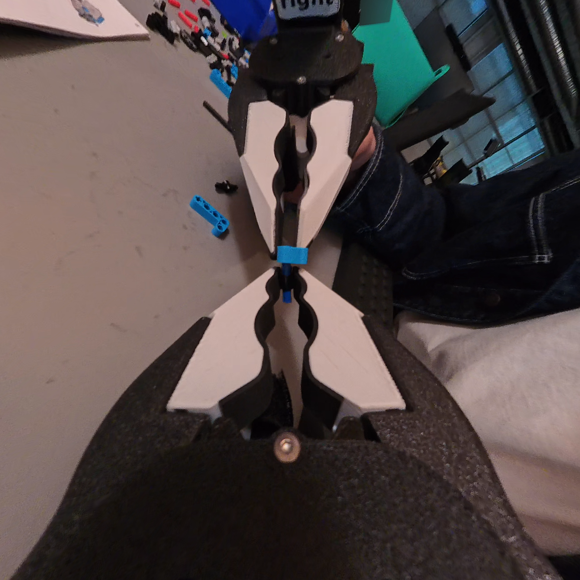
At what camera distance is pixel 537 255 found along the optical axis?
0.812 ft

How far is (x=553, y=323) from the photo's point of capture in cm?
22.9

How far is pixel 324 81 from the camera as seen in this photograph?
14.8cm

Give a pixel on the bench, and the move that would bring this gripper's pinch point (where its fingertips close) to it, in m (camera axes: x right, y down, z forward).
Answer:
(94, 188), offset (-0.113, -0.044, -0.012)

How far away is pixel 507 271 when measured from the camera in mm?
270

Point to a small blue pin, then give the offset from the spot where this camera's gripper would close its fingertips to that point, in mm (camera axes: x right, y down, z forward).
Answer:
[287,297], offset (-1, 18, -13)

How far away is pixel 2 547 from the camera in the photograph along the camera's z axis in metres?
0.08

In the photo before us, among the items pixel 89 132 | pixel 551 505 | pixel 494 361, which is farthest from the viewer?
pixel 494 361

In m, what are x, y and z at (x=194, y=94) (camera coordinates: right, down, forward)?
(-0.095, -0.195, 0.243)

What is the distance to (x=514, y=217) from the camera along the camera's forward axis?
0.850ft

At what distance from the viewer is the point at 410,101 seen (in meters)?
1.14

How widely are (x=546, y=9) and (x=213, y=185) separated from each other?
6.12m

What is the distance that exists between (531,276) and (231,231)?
310 millimetres

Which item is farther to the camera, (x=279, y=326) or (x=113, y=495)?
(x=279, y=326)

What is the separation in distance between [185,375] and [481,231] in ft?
1.08

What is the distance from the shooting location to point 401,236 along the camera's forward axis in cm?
30.3

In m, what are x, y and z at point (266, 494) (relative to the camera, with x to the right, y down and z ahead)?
(-0.004, 0.038, 0.045)

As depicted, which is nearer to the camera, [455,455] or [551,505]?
[455,455]

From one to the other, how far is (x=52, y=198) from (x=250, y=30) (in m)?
0.43
